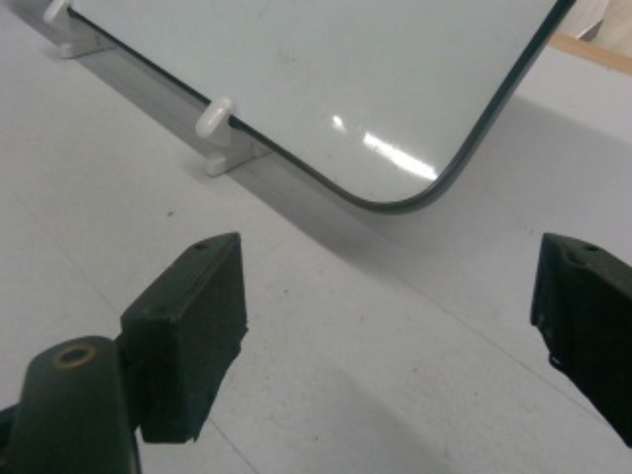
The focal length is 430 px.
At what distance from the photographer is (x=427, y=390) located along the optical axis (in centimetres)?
15.5

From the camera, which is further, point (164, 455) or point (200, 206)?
point (200, 206)

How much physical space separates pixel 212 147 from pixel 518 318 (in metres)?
0.18

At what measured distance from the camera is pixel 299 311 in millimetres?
177

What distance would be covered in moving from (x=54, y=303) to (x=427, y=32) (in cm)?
18.7

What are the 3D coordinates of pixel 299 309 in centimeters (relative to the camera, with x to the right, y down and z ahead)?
(-0.6, 3.0, 17.7)

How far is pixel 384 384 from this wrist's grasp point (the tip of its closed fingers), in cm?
6.6

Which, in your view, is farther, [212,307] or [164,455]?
[164,455]

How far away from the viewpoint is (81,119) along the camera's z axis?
10.30 inches

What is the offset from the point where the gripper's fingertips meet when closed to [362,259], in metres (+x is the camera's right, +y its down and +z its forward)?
(0.003, 0.004, 0.084)

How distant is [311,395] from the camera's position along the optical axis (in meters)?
0.15

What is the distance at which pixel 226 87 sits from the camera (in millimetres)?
218

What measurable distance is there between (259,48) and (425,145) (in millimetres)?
101

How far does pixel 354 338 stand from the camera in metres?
0.17

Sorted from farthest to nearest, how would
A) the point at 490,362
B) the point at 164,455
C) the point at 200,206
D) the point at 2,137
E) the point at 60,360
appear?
the point at 2,137
the point at 200,206
the point at 490,362
the point at 164,455
the point at 60,360

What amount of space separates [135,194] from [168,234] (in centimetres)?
3.4

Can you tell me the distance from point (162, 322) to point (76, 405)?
1.6cm

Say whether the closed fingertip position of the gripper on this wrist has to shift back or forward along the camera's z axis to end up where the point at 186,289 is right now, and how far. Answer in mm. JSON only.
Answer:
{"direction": "back", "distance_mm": 35}

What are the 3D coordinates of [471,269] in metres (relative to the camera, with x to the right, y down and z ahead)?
(0.071, 0.015, 0.192)

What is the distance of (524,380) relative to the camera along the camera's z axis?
6.19 inches

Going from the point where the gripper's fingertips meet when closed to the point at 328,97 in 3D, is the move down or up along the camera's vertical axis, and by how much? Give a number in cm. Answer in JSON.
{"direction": "up", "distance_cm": 6.8}

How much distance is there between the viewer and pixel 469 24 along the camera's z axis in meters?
0.17

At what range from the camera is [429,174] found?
6.52 inches

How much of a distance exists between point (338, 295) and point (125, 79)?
0.709 ft

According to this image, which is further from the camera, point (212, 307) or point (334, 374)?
point (334, 374)

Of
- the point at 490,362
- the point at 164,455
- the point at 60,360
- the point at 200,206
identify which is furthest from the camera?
the point at 200,206

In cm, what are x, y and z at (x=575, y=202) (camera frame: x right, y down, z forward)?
(14.3, -1.9, 22.4)
